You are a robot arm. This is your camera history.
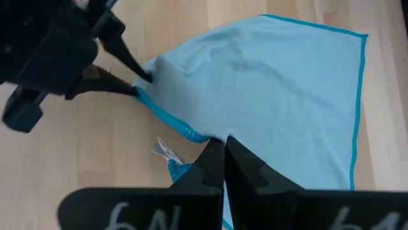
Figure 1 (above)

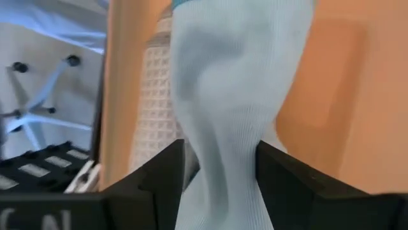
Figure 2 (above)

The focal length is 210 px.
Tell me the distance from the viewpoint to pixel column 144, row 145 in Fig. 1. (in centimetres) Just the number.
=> 27.6
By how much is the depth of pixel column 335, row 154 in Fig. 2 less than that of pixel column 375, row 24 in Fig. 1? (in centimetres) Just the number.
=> 17.3
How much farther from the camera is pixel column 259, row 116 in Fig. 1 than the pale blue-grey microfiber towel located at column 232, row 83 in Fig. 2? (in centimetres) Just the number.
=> 18.4
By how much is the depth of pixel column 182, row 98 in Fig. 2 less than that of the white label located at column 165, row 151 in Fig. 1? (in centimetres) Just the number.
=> 15.2
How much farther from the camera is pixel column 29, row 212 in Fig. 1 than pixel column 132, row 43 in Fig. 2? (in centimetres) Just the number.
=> 5.6
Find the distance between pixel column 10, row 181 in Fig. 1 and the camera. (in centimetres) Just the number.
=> 25.2
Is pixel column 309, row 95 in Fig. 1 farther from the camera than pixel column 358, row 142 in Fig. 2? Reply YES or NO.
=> YES
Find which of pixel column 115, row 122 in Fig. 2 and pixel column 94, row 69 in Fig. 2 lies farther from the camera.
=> pixel column 94, row 69 in Fig. 2
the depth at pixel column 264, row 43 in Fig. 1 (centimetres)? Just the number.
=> 31.3
